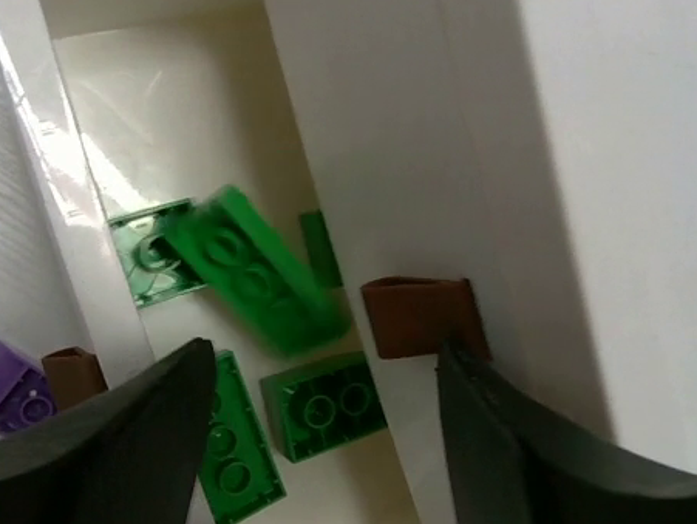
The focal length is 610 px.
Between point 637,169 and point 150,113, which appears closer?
point 637,169

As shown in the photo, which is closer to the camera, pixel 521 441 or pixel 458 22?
pixel 521 441

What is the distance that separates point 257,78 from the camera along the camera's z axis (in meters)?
0.246

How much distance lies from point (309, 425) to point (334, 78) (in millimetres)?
137

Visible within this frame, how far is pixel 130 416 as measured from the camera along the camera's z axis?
0.311 ft

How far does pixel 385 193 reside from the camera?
154 mm

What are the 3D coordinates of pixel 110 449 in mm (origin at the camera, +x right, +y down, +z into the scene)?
(-34, 27, 86)

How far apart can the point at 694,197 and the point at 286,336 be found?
15.2 centimetres

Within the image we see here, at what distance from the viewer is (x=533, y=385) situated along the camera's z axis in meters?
0.127

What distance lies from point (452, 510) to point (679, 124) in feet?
0.395

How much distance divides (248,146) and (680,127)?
16.2cm

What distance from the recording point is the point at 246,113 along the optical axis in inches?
9.66

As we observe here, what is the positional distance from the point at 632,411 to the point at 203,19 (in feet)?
0.656

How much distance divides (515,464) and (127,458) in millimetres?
59

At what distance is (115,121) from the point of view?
224mm

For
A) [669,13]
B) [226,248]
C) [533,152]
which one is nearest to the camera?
[533,152]

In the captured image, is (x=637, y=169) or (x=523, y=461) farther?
(x=637, y=169)

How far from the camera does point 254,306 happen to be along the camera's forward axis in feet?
0.746

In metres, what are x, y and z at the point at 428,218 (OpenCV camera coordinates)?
(0.019, -0.010, 0.142)

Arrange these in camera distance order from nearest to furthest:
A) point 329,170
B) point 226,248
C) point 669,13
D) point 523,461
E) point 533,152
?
point 523,461 → point 533,152 → point 669,13 → point 329,170 → point 226,248

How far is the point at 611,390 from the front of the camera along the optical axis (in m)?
0.111

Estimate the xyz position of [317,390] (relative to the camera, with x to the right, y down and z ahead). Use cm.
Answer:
(-1.2, 5.1, 23.8)

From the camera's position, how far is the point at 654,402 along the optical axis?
0.117 m
